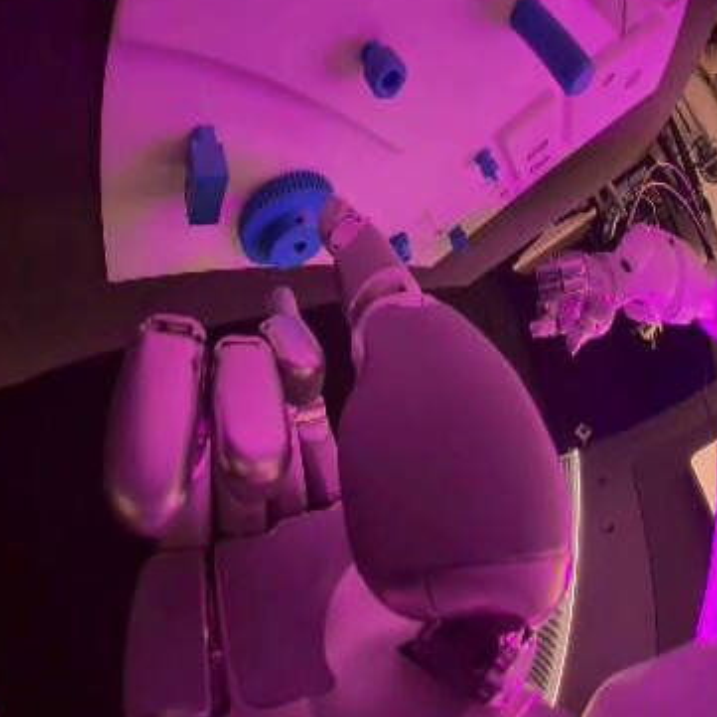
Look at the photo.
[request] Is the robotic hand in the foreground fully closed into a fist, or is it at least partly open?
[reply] At least partly open.
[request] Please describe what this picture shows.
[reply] Under pink-purple lighting, a robotic hand reaches toward a pale board fitted with several blue parts, while a second robotic hand is visible in the background.
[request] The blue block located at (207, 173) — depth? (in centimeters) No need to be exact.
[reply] 7
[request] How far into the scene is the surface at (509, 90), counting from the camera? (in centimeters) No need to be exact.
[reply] 12
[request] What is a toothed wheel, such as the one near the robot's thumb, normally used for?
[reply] Transmitting rotational motion.
